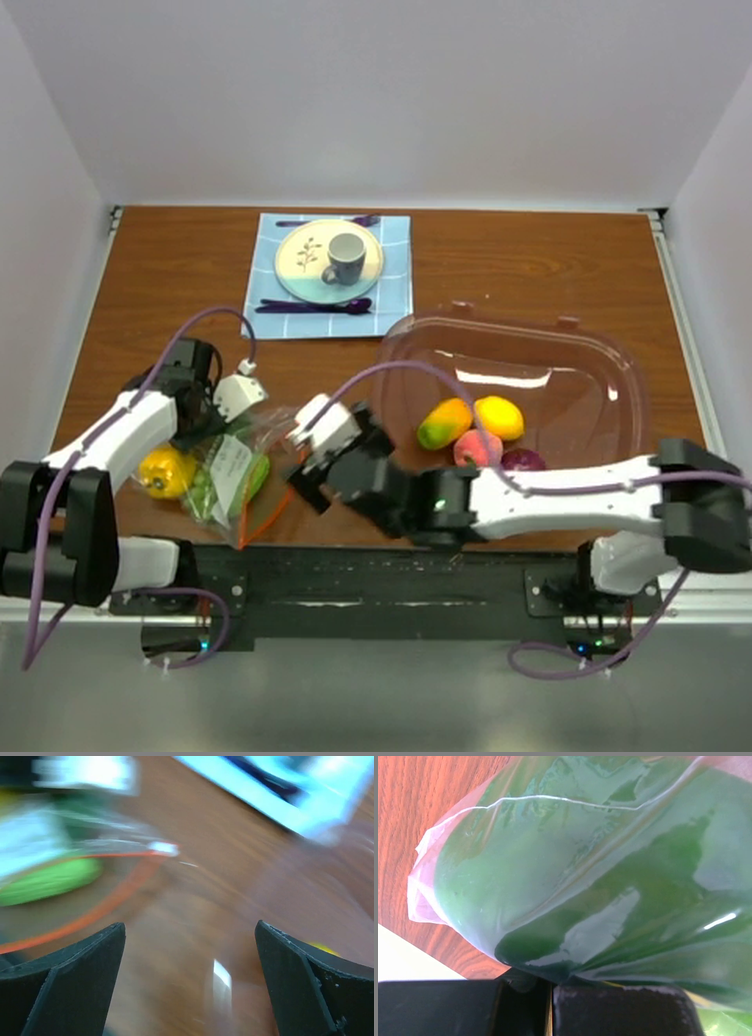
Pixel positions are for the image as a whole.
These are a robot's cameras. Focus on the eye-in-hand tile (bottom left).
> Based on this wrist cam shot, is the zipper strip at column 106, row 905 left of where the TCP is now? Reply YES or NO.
YES
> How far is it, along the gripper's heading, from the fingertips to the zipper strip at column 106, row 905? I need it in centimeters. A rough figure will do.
11 cm
